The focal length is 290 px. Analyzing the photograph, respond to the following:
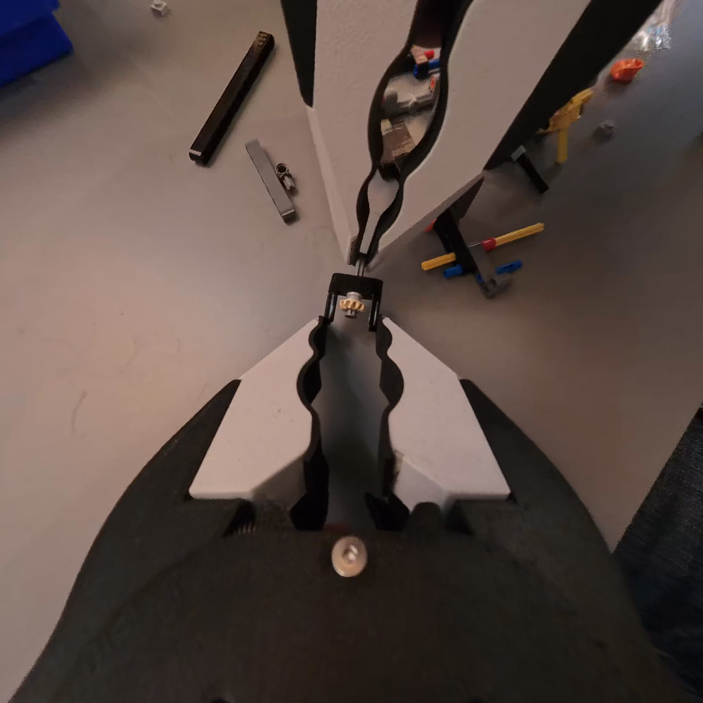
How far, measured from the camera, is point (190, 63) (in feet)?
0.631

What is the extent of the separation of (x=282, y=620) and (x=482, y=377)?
134 millimetres

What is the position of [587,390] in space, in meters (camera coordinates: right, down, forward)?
(0.119, 0.019, 0.148)

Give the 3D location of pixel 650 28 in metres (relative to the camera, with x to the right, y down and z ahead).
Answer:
(0.201, -0.218, 0.199)

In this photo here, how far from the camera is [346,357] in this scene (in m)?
0.151

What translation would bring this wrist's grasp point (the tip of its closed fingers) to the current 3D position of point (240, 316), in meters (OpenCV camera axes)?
(-0.059, -0.003, 0.004)

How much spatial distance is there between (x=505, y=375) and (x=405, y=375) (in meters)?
0.082

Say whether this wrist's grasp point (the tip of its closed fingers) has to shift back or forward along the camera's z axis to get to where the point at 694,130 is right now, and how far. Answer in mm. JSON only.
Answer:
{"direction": "forward", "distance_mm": 32}

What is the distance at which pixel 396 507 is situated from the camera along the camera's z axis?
0.135 meters

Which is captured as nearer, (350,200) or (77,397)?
(350,200)

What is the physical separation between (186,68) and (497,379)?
0.891 feet

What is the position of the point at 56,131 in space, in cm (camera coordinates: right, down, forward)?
(-17.9, -13.3, 17.9)

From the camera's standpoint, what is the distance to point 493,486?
0.064 m

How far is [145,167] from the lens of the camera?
0.175 meters

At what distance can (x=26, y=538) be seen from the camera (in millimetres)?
132

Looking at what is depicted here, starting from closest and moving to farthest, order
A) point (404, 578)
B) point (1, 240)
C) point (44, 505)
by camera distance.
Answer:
point (404, 578)
point (44, 505)
point (1, 240)

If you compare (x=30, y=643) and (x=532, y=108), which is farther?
(x=30, y=643)

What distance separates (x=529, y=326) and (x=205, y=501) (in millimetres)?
162

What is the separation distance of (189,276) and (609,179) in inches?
9.84

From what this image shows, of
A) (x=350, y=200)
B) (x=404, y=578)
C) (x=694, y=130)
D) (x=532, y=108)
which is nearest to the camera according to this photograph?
(x=404, y=578)

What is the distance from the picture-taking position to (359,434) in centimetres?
14.3

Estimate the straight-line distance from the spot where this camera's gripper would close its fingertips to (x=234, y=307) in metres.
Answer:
0.063

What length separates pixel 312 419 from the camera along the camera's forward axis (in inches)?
3.13

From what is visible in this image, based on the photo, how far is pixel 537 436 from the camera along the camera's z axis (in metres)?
0.143

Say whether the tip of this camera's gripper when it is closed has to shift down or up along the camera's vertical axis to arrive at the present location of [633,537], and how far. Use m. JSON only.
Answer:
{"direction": "down", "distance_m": 0.117}

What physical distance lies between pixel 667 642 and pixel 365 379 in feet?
0.760
